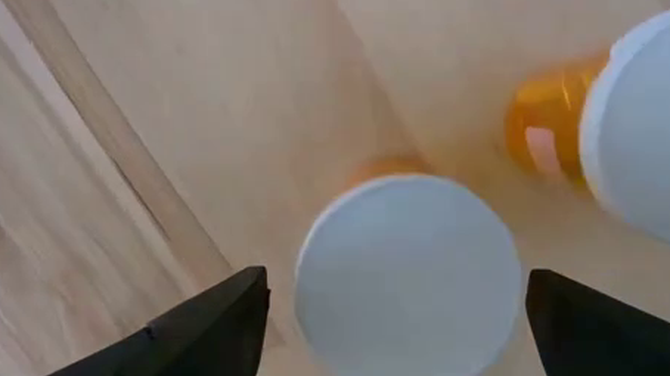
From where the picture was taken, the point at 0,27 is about 15.8 cm away.
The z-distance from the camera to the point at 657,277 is 16.8 cm.
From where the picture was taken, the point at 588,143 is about 9.6 cm away.
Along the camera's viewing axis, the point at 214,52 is 15.8 cm out.
